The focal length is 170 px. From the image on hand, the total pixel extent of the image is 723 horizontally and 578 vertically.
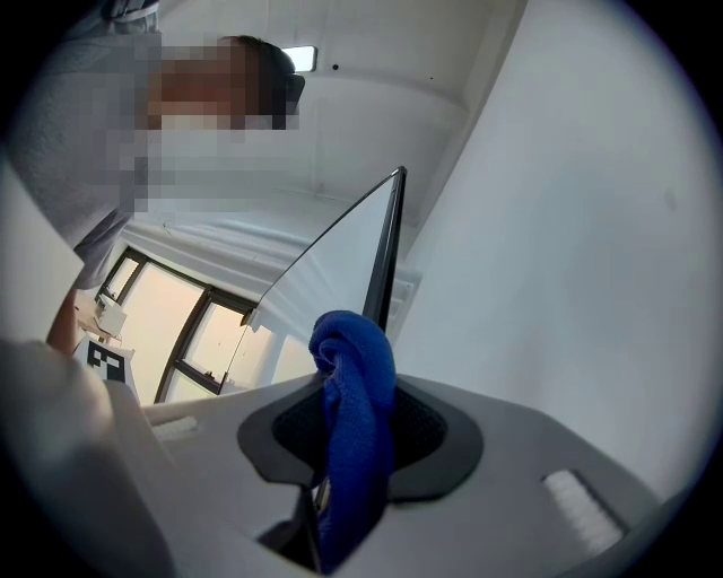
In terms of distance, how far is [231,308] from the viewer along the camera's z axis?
1583 mm

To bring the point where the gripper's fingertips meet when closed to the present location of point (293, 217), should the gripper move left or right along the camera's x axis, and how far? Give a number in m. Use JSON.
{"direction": "left", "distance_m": 0.762}

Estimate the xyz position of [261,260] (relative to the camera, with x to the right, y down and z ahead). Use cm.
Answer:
(-87.6, -24.7, 138.6)

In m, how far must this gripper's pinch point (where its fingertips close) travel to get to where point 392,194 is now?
0.265

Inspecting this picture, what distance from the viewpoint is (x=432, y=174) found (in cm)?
164.3

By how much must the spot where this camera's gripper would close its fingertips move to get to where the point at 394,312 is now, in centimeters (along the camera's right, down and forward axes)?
(30.5, 15.7, 134.4)

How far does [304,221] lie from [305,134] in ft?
3.447

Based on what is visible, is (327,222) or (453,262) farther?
(327,222)

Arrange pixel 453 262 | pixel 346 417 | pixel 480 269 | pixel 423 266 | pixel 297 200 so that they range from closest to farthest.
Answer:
1. pixel 346 417
2. pixel 480 269
3. pixel 453 262
4. pixel 423 266
5. pixel 297 200

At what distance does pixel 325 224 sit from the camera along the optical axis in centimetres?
182.5

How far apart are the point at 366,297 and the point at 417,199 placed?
220.2 cm

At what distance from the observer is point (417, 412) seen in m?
0.066

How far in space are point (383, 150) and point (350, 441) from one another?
218.1 cm

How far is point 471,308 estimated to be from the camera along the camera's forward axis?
1.662ft

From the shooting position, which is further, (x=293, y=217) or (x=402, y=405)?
(x=293, y=217)

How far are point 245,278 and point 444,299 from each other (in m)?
1.733

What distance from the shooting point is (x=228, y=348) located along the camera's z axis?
141.6 cm

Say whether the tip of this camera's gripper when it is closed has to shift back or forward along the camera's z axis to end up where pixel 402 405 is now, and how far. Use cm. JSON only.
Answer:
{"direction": "back", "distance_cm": 3.2}

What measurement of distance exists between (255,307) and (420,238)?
5.793 ft

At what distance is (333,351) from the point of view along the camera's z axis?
9.4cm

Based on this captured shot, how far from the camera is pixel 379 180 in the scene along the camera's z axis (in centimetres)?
184.8

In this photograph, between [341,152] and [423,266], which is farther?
[341,152]

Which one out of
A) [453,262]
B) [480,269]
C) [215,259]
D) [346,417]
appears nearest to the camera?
[346,417]

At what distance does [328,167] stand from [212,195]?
174.2 centimetres

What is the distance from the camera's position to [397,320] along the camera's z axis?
1.357m

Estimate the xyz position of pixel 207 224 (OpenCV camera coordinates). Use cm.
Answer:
(-125.0, -52.3, 107.2)

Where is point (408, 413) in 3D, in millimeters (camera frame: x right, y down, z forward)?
(23, 61, 71)
